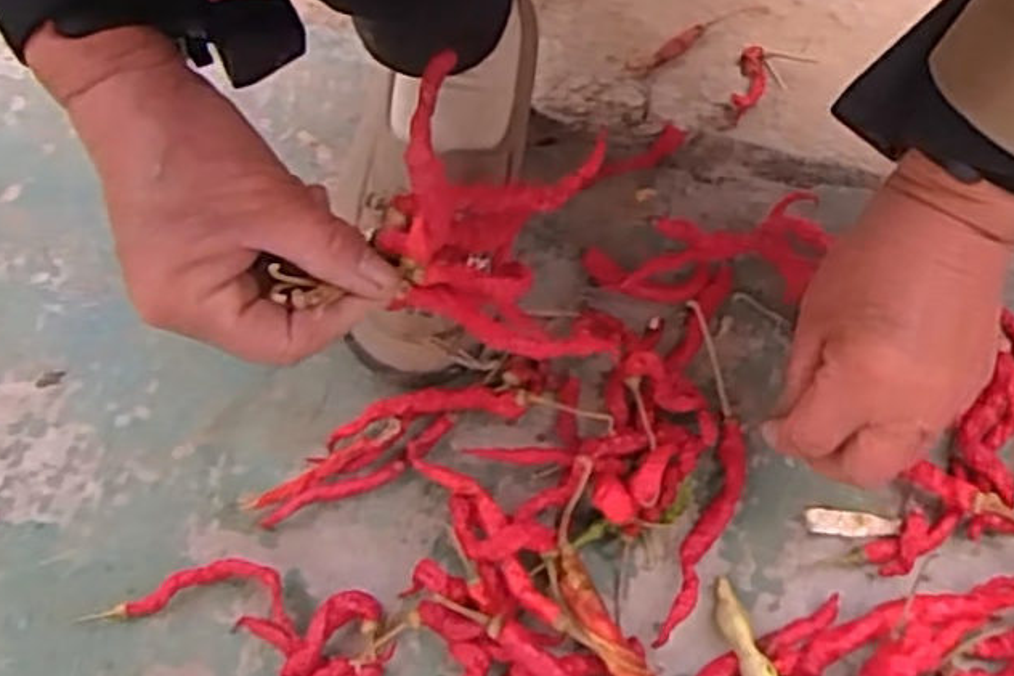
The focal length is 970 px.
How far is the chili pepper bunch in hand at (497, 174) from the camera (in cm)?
34.4
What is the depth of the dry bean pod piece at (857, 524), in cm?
42.7
